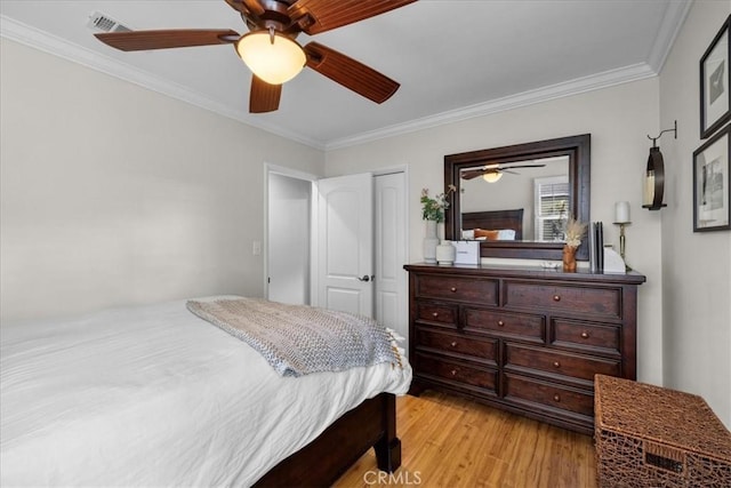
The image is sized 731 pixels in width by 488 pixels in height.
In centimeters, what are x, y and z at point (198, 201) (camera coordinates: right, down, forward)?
(-138, -35, 269)

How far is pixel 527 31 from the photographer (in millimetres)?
1870

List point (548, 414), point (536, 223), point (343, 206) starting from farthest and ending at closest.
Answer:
point (343, 206)
point (536, 223)
point (548, 414)

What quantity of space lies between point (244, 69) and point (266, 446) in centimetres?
229

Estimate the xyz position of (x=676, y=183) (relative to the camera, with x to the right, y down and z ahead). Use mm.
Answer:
(1773, -345, 1859)

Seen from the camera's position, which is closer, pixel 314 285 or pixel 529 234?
pixel 529 234

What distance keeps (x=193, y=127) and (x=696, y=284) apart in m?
3.38

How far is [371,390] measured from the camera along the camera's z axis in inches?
62.4

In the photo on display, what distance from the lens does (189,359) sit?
3.85 feet

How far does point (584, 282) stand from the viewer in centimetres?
205

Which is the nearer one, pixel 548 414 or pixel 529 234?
pixel 548 414

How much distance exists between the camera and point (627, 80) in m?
2.28

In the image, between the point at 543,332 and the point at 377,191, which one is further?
the point at 377,191

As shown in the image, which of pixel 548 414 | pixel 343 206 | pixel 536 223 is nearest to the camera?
pixel 548 414

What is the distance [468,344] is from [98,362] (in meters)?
2.21

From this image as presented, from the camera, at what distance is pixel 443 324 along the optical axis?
8.56 ft

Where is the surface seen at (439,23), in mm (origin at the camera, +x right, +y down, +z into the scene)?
(406, -1216, 1800)

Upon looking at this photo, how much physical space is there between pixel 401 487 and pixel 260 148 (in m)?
2.94

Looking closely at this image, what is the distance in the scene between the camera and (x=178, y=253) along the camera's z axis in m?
2.56

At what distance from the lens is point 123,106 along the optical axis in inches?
89.1

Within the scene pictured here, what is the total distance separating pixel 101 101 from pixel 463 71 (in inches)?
96.7

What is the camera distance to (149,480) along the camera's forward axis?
83cm

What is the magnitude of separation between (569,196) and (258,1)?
2393mm
